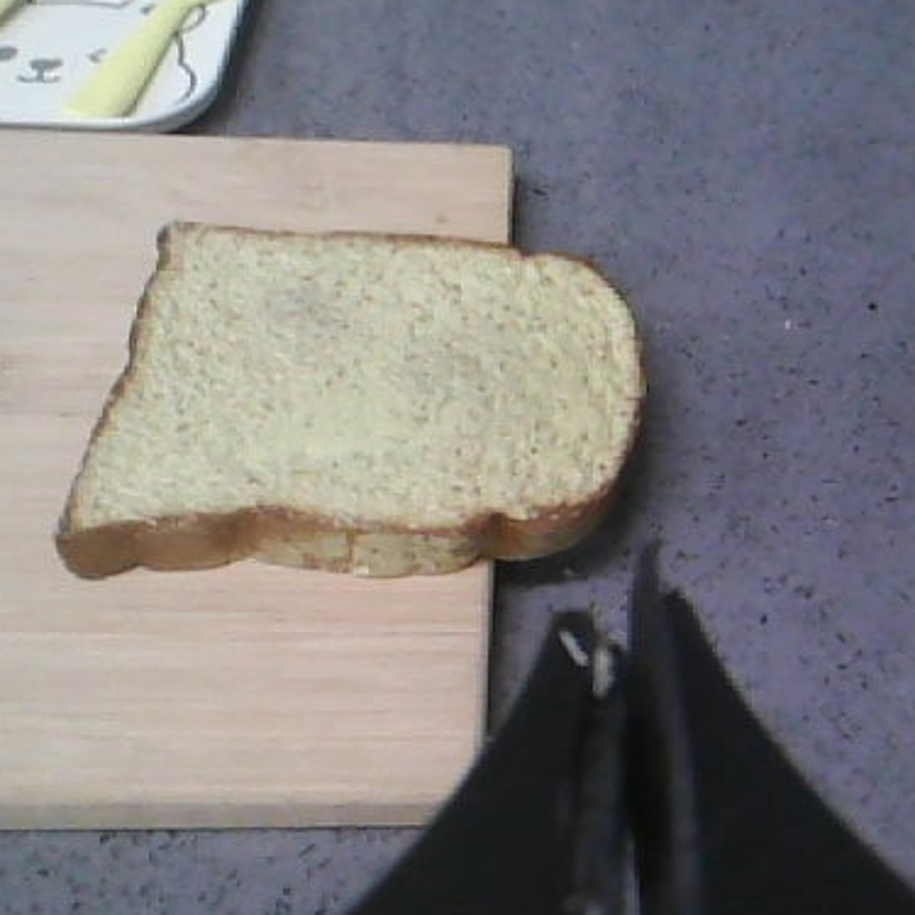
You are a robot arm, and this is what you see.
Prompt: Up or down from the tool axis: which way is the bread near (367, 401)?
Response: down

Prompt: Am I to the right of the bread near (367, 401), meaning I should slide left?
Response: Yep

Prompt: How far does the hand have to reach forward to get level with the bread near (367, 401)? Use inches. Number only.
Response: 7.9

